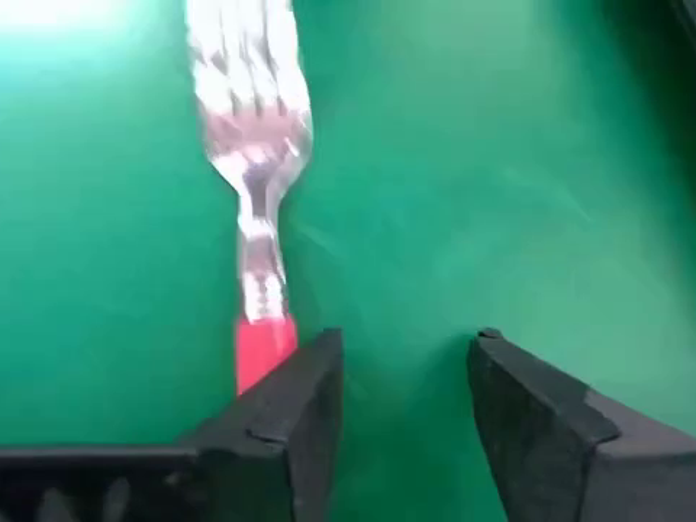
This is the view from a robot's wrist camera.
Input: The spot at pixel <253, 260> — depth?
(A) 2.4 centimeters
(B) 10.8 centimeters
(C) 3.9 centimeters
(D) 6.5 centimeters
Output: (B)
Input: Under 6.3 centimeters from the camera, the spot at pixel <103, 215>?
(A) No
(B) Yes
Output: (A)
Input: Say the depth of the spot at pixel <353, 94>.
(A) 11.9 centimeters
(B) 24.3 centimeters
(C) 49.5 centimeters
(D) 101.2 centimeters
Output: (A)
Input: What distance is the spot at pixel <393, 412> from the camera at?
(A) 18.1 centimeters
(B) 32.3 centimeters
(C) 57.6 centimeters
(D) 10.2 centimeters
Output: (D)
Input: Distance of the spot at pixel <464, 271> from the lens?
(A) 17.4 centimeters
(B) 10.7 centimeters
Output: (B)
